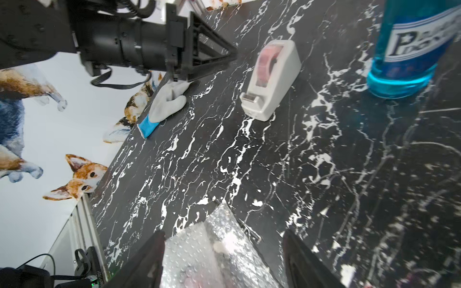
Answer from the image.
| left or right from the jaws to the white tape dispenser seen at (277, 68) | right |
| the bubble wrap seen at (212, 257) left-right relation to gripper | left |
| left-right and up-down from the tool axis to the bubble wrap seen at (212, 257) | left by 1.8 cm, then down by 14.5 cm |
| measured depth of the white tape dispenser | 25.0 cm |
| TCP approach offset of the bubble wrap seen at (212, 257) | 7.5 cm |
